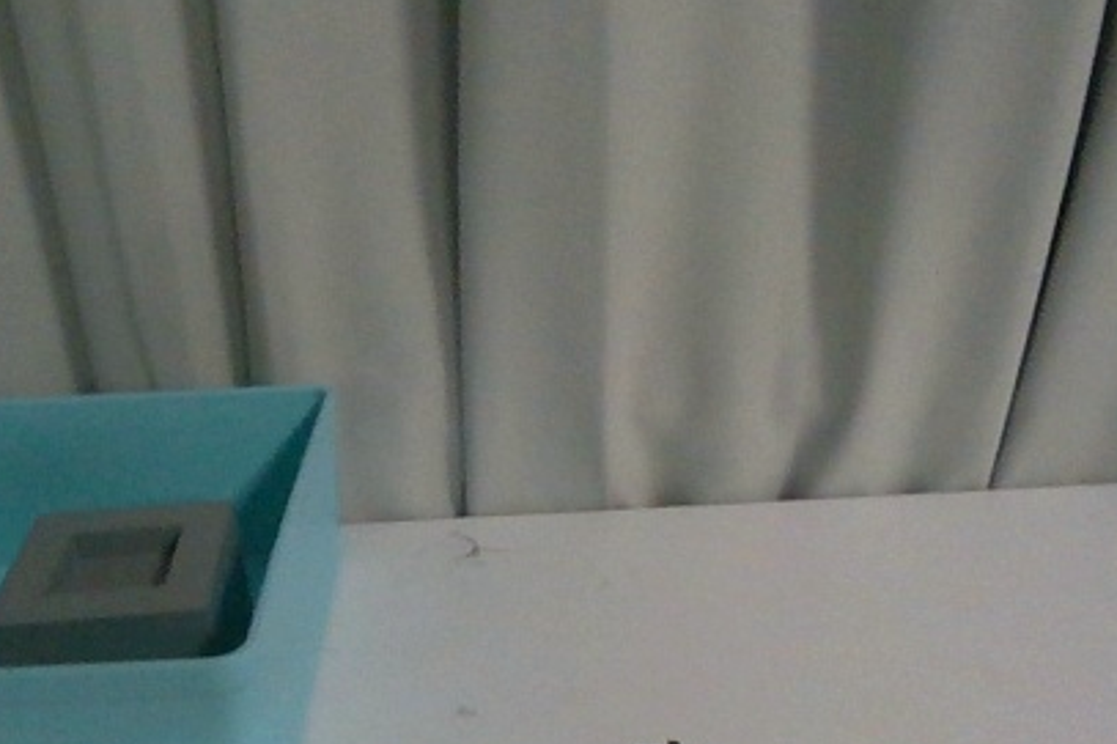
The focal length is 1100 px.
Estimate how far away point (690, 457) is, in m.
0.655
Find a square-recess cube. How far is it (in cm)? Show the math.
Location: (102, 586)
Opposite edges: (2, 588), (232, 578)
Size in the image = √((232 − 2)² + (588 − 578)²) = 230 px
Real size ≈ 9.3 cm
Distance = focal length × real size / size in the image = 1100 × 9.3 / 230 = 44.5 cm
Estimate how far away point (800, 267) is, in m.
0.595
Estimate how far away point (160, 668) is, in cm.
37.4
